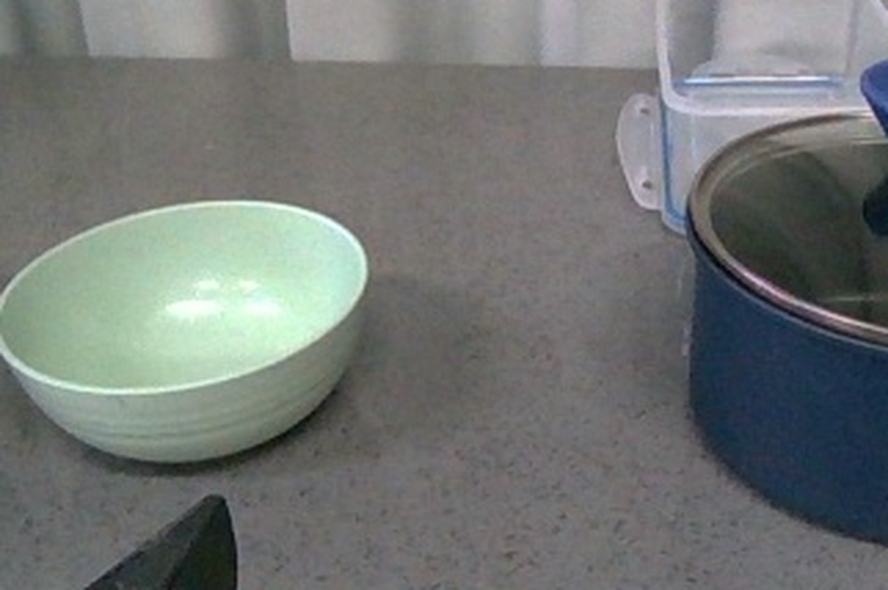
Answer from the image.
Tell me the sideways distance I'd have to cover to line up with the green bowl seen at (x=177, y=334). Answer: 17.5 cm left, approximately.
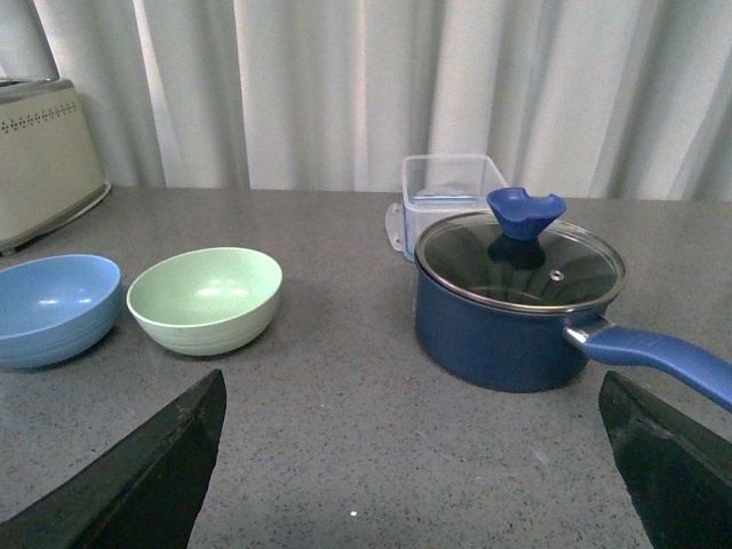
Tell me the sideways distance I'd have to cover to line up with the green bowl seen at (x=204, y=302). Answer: 17.3 cm left, approximately.
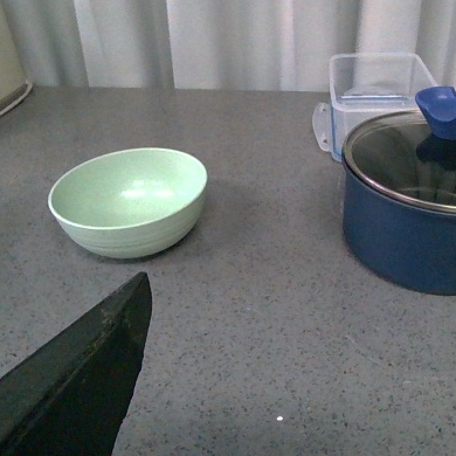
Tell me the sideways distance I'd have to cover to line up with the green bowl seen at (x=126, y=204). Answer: 17.6 cm left, approximately.
